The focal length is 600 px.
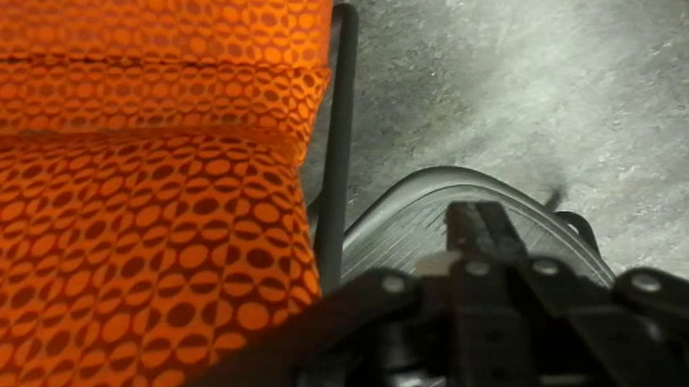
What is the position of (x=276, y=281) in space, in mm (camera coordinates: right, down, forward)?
(-31, 40, 276)

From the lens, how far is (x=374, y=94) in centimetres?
101.0

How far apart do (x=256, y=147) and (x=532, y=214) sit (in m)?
0.401

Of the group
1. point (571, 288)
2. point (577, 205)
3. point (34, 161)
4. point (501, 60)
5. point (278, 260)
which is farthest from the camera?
point (577, 205)

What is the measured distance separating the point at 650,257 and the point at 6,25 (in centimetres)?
120.2

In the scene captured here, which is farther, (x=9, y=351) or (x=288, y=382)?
(x=9, y=351)

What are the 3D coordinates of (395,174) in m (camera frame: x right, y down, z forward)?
(0.095, -0.035, 1.101)

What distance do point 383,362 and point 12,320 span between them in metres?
0.222

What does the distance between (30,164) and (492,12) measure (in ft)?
2.521

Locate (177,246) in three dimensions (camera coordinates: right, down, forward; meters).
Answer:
(-0.078, 0.025, 0.287)

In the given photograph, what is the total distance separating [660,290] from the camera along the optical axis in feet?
0.380

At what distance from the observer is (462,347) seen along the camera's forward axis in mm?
96

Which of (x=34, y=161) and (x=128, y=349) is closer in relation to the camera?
(x=128, y=349)

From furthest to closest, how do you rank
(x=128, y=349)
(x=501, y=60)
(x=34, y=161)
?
(x=501, y=60), (x=34, y=161), (x=128, y=349)

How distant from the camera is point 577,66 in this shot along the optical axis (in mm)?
999

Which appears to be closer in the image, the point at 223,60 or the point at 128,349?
the point at 128,349

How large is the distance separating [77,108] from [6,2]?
9.2cm

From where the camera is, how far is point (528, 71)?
3.281 feet

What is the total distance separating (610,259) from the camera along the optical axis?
1.232 m

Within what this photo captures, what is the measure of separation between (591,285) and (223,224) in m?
0.204

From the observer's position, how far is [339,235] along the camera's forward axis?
0.530m

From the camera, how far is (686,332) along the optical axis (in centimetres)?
10.9

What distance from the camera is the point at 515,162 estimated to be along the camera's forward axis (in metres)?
1.101
